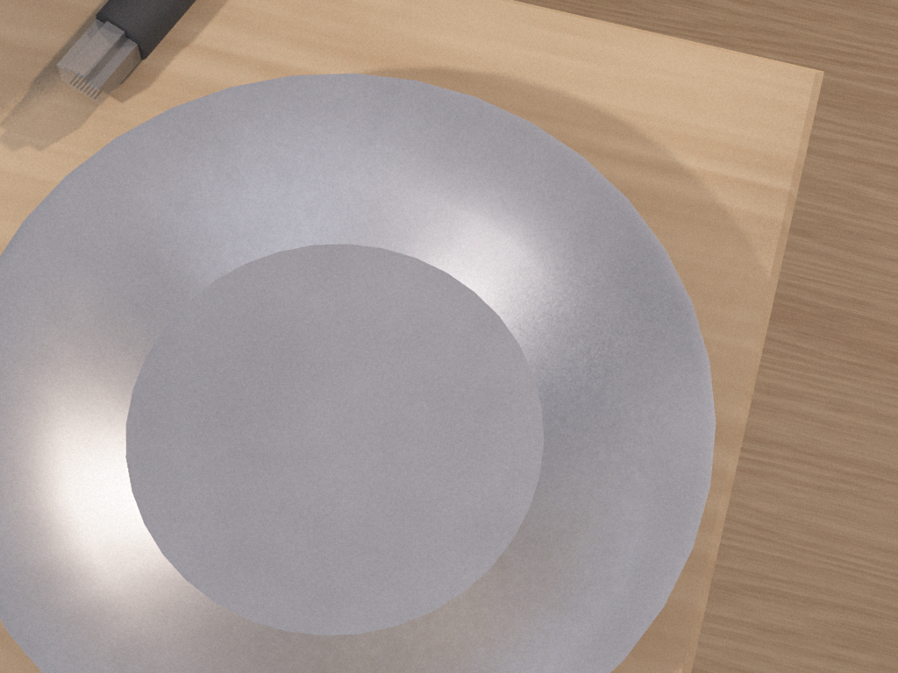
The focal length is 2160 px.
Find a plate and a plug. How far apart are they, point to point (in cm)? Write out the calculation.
Plate: pixel (344, 396), depth: about 45.9 cm
Plug: pixel (117, 44), depth: about 48.4 cm
Difference in the image plane: about 9.4 cm
Depth difference = 48.4 - 45.9 = 2.5 cm
Straight-line distance = sqrt(difference in the image plane^2 + depth difference^2) = sqrt(9.4^2 + 2.5^2) = 9.7 cm
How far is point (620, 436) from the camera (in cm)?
44.8
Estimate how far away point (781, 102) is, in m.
0.493
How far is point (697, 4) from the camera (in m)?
1.407
